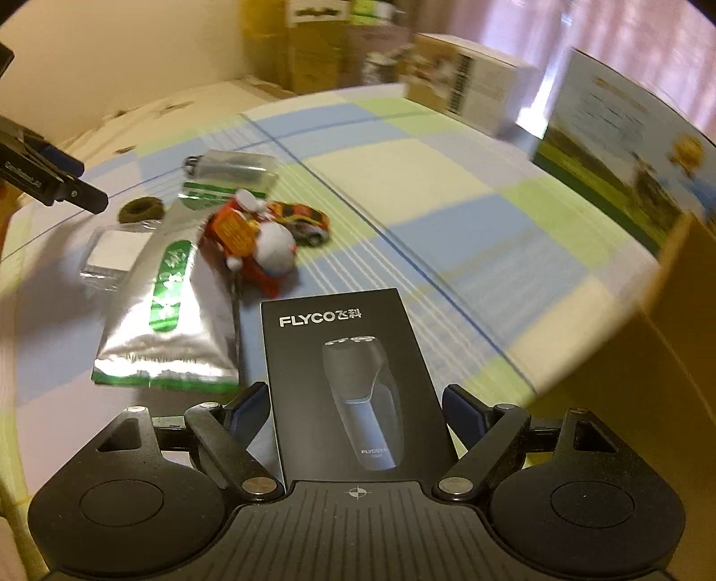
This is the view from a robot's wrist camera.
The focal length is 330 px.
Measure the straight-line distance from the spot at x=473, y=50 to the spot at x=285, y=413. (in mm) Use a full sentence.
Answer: The segment joining the spot at x=473, y=50 and the spot at x=285, y=413 has a length of 539 millimeters.
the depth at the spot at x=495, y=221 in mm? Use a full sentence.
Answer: Along the camera's viewing axis, the spot at x=495, y=221 is 315 millimeters out.
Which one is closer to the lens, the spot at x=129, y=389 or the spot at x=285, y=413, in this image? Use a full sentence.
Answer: Checking the spot at x=129, y=389 against the spot at x=285, y=413, the one with less depth is the spot at x=285, y=413.
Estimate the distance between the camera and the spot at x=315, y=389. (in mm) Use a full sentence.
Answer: The camera is separated from the spot at x=315, y=389 by 132 millimeters.
